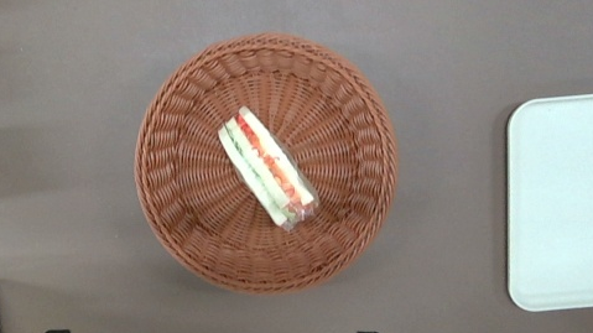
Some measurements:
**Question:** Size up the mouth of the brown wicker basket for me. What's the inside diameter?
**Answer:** 27.4 centimetres.

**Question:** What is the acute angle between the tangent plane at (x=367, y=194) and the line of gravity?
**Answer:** 31°.

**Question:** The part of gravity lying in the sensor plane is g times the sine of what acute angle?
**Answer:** 8°.

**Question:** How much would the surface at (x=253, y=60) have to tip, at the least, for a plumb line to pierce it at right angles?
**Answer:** 61°.

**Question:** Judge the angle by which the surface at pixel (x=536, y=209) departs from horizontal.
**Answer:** 0°.

